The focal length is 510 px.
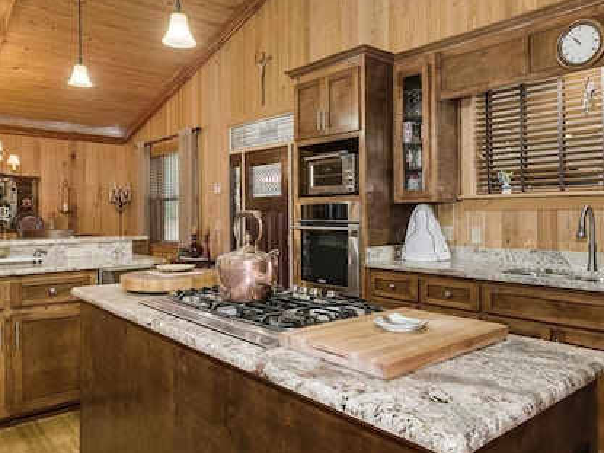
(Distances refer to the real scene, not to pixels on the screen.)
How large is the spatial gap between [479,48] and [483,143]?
639mm

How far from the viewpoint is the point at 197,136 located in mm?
6591

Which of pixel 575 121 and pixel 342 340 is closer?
pixel 342 340

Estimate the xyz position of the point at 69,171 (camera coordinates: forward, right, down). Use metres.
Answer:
(8.45, -3.58, -0.85)

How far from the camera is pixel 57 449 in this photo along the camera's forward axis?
117 inches

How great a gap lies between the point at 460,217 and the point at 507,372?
275cm

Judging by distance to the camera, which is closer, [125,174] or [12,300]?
[12,300]

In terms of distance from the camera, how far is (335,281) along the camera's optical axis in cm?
386

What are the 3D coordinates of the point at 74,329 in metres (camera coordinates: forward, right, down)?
(3.50, -1.46, 0.67)

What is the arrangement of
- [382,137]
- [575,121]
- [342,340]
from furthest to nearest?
[382,137]
[575,121]
[342,340]

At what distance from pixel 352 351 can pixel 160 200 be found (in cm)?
696

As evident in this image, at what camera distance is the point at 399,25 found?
4.05 meters

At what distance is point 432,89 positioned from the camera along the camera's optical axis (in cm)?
351

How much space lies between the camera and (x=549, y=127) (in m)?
3.10

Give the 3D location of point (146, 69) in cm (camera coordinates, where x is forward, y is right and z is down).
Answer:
(676, -193, -198)

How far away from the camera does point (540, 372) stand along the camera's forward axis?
1.02 meters

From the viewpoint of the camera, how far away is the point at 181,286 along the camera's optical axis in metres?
2.14

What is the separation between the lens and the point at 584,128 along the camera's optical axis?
2919 millimetres

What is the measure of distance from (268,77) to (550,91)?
10.0 feet

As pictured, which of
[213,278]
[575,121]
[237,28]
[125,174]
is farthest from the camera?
[125,174]

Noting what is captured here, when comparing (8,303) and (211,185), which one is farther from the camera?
(211,185)

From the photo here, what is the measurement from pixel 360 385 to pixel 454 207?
2921mm

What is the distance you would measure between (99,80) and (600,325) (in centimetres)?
662
